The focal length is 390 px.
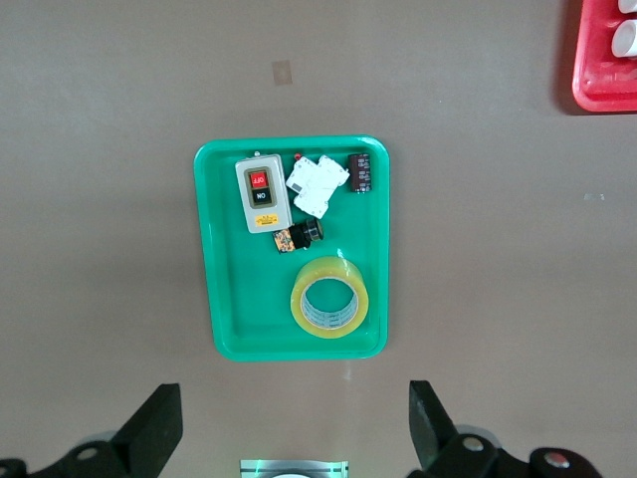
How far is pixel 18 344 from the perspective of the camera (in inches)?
24.45

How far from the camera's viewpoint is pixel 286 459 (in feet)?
2.242

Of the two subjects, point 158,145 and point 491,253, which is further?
point 491,253

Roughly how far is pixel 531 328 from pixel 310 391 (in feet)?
1.226

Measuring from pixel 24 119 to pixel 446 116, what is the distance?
0.579 m

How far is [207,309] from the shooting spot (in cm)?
60.3

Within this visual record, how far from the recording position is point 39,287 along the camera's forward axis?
1.949ft

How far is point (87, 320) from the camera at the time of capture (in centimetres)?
60.9

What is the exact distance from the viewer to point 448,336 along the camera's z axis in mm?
614

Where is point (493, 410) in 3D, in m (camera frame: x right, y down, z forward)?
(0.292, 0.285, 0.653)

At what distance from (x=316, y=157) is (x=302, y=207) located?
72mm

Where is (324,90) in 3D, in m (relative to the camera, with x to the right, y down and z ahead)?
(0.004, -0.205, 0.515)

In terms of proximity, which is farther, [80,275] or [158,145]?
[80,275]

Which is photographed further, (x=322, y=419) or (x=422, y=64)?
(x=322, y=419)

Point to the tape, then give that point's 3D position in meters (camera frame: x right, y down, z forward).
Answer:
[330,296], at (0.014, 0.082, 0.596)

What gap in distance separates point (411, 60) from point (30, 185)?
563mm

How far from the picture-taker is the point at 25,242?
1.884 ft

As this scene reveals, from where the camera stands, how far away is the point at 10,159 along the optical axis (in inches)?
21.31

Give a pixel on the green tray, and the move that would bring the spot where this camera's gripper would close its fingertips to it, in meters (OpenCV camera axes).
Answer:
[229,300], offset (-0.131, 0.025, 0.428)
